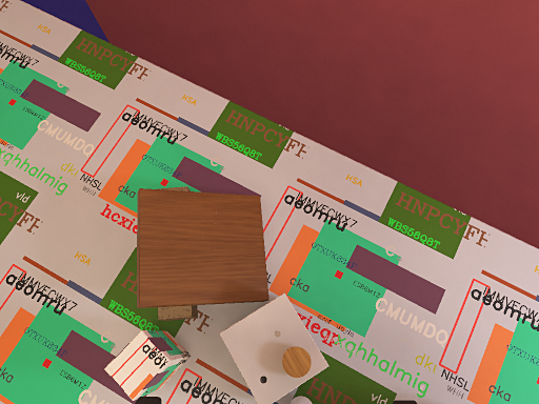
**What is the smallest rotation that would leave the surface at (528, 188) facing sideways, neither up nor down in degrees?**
0

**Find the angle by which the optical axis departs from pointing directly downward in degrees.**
17

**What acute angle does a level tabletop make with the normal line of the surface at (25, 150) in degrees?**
90

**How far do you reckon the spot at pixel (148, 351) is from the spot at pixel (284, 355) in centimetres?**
11

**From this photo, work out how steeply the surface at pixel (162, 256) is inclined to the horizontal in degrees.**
26

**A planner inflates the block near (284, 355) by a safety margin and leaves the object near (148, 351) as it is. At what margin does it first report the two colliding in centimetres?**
4

